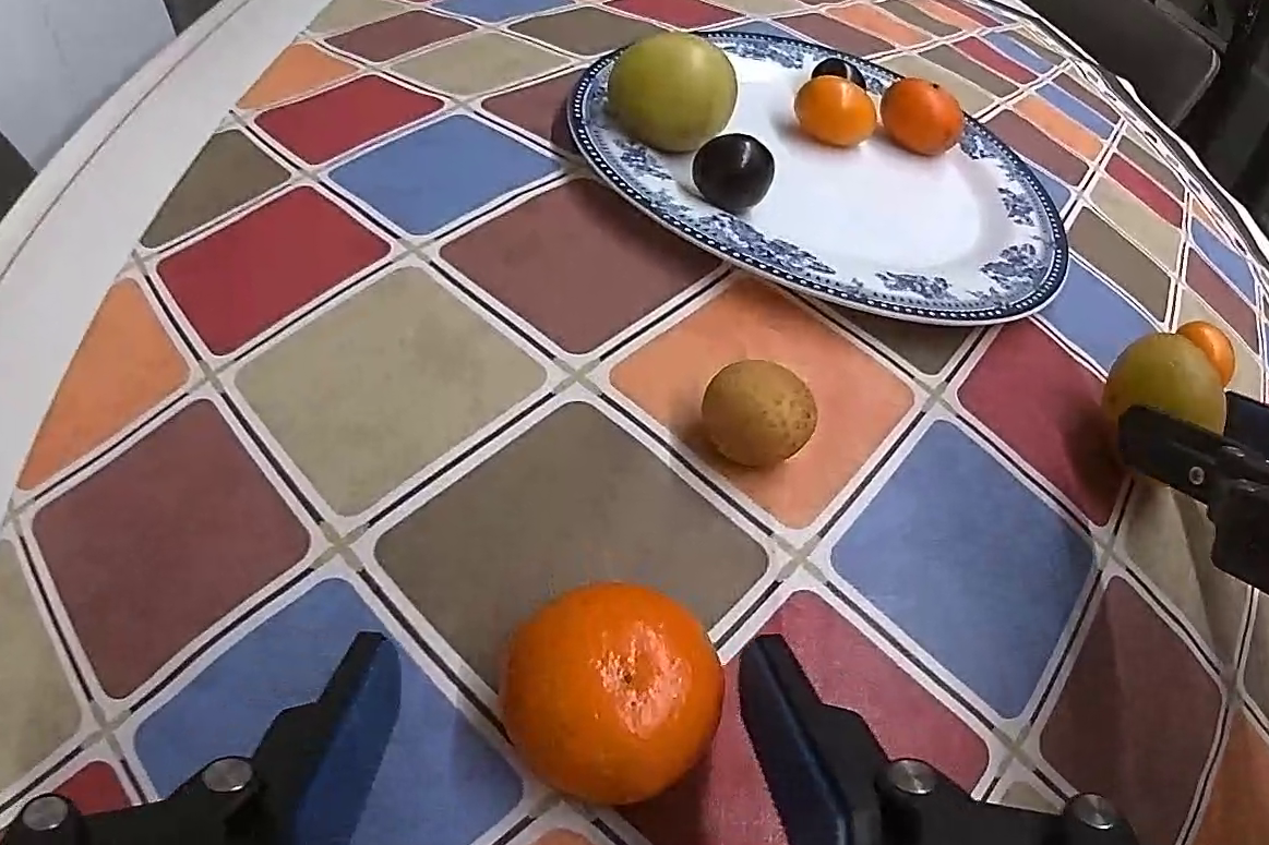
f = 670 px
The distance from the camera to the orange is 10.5 cm.
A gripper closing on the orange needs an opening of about 3.9 cm.
